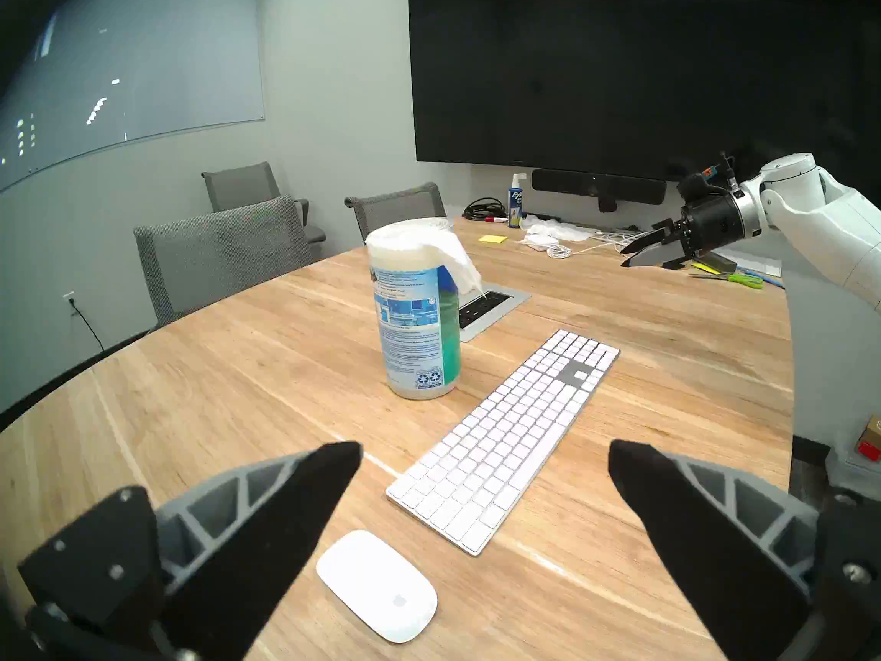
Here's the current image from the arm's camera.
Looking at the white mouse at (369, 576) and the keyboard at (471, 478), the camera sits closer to the white mouse.
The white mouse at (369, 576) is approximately 5.7 centimeters in width.
